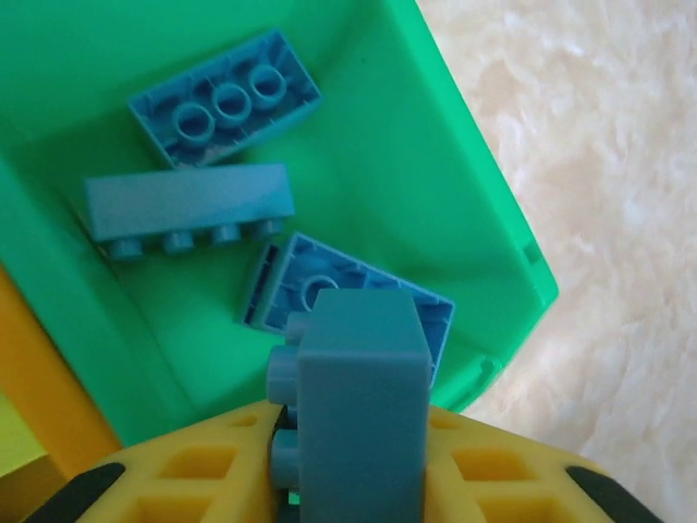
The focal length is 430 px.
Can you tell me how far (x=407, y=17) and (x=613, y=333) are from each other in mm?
227

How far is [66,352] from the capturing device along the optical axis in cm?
8.3

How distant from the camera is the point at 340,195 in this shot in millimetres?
187

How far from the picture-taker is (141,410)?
87mm

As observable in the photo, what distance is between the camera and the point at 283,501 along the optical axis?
7.7 centimetres

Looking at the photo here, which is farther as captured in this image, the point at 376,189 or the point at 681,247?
the point at 681,247

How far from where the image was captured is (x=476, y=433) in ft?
0.244

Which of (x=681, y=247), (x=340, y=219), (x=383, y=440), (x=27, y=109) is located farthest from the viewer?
(x=681, y=247)

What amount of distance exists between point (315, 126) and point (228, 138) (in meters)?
0.037

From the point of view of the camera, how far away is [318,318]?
0.240 feet

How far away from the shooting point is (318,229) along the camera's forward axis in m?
0.187

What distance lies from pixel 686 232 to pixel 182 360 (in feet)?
1.081

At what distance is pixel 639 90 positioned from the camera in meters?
0.283

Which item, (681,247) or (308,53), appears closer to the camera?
(308,53)

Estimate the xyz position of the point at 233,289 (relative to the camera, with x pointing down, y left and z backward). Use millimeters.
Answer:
(10, 43, -171)

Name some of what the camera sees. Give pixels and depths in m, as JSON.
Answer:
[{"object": "green container", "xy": [436, 154], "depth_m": 0.133}]

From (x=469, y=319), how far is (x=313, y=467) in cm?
10.8

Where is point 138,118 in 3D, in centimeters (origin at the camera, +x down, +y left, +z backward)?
(-5.1, 7.0, -14.7)
